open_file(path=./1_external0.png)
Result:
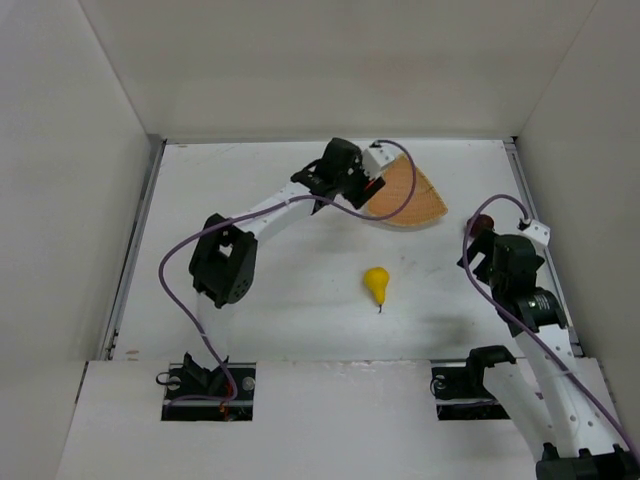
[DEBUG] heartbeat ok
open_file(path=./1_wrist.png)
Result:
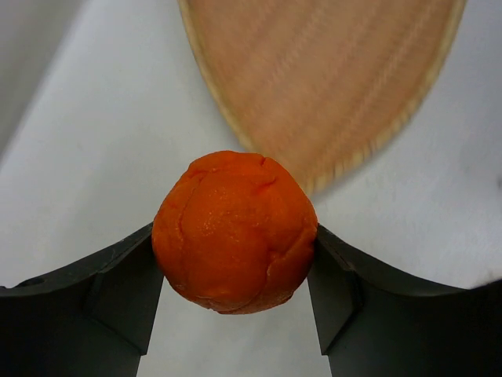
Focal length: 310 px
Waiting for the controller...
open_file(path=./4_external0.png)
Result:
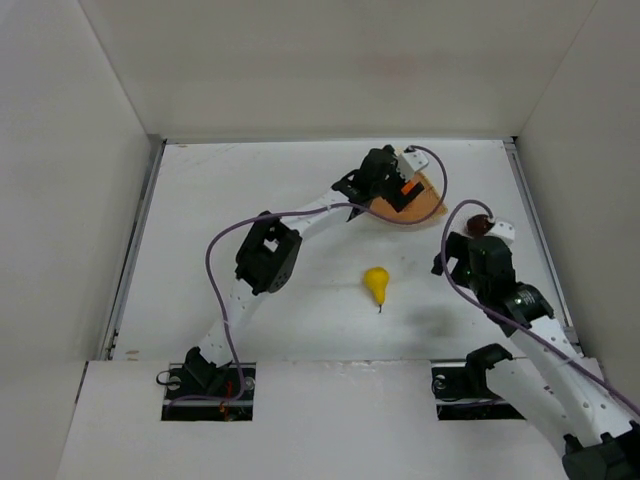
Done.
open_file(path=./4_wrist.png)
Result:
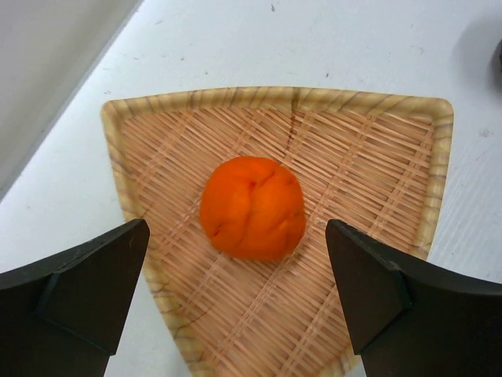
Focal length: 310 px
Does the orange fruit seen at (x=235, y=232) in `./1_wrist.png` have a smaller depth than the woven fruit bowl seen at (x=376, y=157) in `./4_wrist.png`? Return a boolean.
true

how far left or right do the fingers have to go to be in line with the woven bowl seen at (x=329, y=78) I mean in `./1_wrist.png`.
right by 8 centimetres

